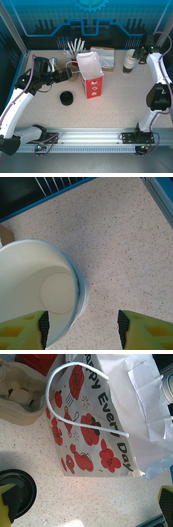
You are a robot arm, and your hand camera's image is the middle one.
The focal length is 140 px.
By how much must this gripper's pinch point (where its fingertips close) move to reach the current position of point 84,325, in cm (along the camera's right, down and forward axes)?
(-0.1, 9.5, 20.2)

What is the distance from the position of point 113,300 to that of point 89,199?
9.83 inches

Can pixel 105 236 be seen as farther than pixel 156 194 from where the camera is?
No

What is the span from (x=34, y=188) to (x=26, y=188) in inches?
0.78

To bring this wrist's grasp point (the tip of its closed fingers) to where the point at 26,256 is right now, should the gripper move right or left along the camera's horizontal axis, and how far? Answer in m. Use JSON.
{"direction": "left", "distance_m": 0.059}

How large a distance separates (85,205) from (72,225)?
6.2 centimetres

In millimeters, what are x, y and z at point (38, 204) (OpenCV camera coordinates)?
(-128, -159, 374)

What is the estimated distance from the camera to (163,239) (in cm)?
31.5

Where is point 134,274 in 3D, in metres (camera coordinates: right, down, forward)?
(0.102, 0.023, 0.307)

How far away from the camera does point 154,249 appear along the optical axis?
313mm

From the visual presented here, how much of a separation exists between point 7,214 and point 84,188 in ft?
0.719

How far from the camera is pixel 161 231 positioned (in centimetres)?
32.0

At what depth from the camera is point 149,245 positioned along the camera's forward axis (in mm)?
316

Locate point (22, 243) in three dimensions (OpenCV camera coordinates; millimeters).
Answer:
(-54, -17, 117)

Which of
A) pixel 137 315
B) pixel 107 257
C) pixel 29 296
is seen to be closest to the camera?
pixel 137 315

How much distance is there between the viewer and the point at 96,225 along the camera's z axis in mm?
337

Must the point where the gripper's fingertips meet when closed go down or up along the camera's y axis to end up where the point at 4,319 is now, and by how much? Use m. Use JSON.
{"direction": "down", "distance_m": 0.018}

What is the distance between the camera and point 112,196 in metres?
0.349

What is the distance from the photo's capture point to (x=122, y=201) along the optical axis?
0.344 metres

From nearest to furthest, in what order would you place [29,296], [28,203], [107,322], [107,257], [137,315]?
[137,315] → [29,296] → [107,322] → [107,257] → [28,203]

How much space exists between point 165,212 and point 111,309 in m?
0.257

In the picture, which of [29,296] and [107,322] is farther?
[107,322]

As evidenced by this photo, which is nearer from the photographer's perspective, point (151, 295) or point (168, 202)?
point (151, 295)

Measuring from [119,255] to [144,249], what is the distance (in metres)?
0.055

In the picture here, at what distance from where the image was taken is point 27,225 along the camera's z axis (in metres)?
0.356

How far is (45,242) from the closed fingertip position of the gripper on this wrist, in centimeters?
6.5

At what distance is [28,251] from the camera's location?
0.132 m
